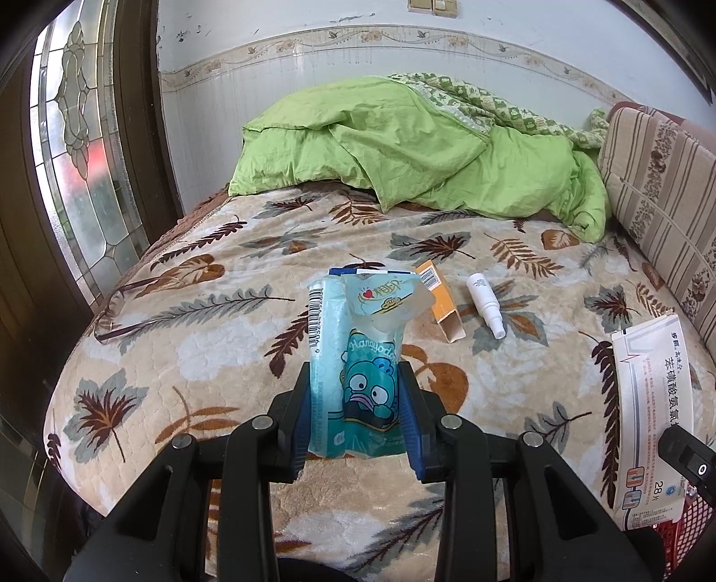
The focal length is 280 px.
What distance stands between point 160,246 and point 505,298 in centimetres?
71.2

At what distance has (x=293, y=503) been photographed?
0.161 metres

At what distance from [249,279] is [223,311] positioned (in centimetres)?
7.7

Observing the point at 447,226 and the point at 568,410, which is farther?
the point at 447,226

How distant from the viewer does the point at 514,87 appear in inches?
25.34

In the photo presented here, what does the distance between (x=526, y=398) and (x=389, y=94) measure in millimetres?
705

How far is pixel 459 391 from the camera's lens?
240 millimetres

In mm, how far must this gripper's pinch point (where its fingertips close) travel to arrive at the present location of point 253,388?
156

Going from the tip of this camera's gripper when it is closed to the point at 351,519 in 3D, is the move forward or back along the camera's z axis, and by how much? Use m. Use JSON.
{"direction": "forward", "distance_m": 0.023}

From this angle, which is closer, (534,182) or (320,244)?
(320,244)

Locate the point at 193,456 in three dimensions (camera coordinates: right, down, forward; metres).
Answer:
(-0.047, 0.046, 0.059)

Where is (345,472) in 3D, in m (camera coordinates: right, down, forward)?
(-0.009, 0.134, 0.182)

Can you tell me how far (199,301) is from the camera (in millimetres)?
351

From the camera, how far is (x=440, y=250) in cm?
46.2

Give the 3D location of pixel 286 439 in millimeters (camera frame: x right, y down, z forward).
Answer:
(-21, 42, 73)

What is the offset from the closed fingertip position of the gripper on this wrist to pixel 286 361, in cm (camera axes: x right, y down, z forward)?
(-7.2, 3.0, 13.9)

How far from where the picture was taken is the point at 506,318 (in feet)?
1.057

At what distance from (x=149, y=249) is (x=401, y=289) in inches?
26.30

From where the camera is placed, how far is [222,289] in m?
0.370

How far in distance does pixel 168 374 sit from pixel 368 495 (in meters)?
0.240

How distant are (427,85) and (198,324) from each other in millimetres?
842

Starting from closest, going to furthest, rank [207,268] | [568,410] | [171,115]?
[568,410] < [207,268] < [171,115]

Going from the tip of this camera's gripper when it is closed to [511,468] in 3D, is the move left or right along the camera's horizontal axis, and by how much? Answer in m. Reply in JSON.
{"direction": "right", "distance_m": 0.047}

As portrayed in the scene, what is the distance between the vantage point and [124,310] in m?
0.334

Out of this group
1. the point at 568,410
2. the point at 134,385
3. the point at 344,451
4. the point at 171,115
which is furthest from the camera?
the point at 171,115

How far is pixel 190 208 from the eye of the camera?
98.3 cm

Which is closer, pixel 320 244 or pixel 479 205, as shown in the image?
pixel 320 244
